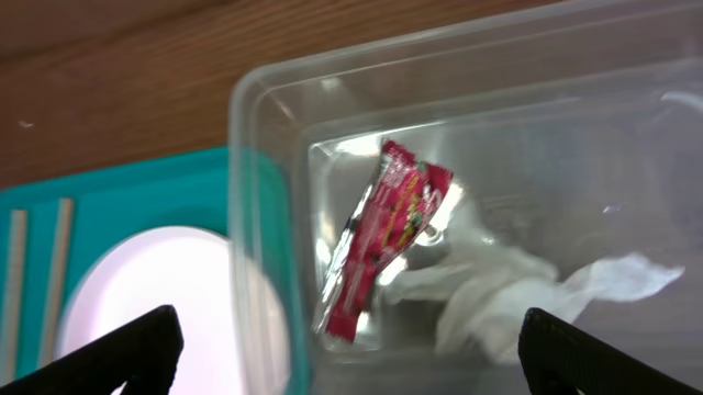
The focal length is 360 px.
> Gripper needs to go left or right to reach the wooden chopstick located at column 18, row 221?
left
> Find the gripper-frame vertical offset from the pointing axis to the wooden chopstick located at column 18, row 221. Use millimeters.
down: 85 mm
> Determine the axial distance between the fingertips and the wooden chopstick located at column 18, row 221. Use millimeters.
213 mm
